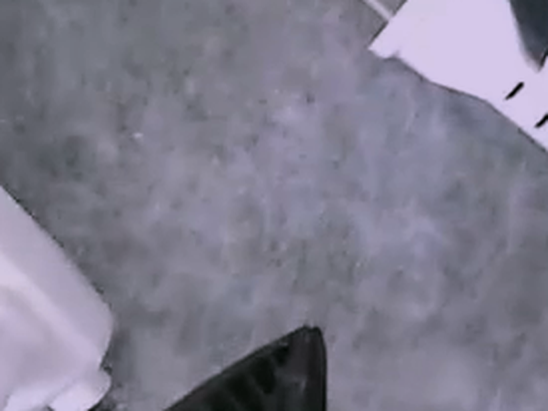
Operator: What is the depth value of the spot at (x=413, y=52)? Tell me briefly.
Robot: 15.1 cm or so.
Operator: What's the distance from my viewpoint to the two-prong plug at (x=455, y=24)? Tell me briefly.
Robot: Looks like 14.8 cm.
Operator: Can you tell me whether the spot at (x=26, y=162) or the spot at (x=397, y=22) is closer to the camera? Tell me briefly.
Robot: The spot at (x=397, y=22) is closer.
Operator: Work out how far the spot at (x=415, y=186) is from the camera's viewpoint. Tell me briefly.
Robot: The spot at (x=415, y=186) sits about 16.7 cm away.
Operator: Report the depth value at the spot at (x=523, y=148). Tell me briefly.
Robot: 16.3 cm from the camera.
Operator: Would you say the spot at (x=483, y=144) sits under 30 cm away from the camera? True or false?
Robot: True
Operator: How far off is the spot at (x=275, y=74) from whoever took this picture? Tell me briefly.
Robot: About 16.4 cm.
